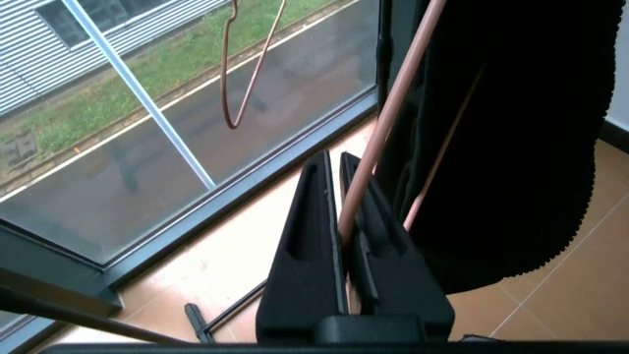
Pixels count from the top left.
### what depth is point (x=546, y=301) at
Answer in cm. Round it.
About 104 centimetres.

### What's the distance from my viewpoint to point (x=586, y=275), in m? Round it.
Around 1.07 metres.

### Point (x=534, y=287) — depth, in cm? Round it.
107 centimetres.

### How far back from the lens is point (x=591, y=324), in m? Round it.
Around 0.99 metres.

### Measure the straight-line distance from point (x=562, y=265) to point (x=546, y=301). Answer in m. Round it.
approx 0.15 metres

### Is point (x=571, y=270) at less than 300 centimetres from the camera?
Yes

